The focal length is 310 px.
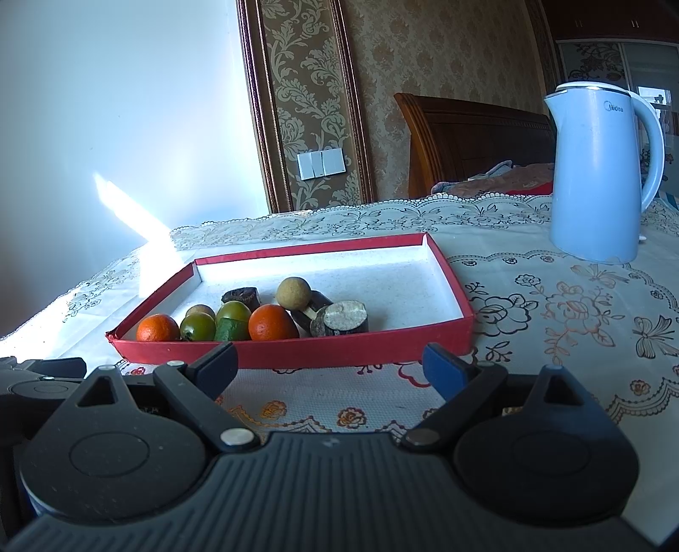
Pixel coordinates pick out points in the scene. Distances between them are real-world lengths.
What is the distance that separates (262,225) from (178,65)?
0.64m

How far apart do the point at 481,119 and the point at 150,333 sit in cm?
172.4

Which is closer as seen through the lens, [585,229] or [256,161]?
[585,229]

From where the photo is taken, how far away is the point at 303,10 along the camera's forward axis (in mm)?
846

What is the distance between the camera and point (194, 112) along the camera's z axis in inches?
32.98

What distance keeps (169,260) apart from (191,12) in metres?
0.86

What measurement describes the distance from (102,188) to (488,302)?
1.03 m

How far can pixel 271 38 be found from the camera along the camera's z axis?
83.0 cm

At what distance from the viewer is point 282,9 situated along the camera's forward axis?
0.81 metres

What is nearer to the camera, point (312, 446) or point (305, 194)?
point (312, 446)

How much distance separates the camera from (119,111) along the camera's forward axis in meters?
0.73

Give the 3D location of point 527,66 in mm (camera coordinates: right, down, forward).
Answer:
(1547, -1581, 1725)

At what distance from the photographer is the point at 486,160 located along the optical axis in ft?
4.58

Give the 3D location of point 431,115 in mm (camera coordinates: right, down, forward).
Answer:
(443, -666, 1208)

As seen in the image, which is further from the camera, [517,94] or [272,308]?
[517,94]

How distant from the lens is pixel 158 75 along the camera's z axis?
2.460 feet

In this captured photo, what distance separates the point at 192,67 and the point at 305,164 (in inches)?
20.20

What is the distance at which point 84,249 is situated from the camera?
78.2 cm

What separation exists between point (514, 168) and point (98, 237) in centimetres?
181.2

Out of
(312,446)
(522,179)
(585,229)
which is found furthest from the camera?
(522,179)

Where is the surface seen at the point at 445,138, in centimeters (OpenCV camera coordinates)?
(50.8, -57.1, 123.5)

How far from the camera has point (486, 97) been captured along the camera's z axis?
1.51m

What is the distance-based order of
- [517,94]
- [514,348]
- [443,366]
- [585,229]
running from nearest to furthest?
[443,366] < [514,348] < [585,229] < [517,94]
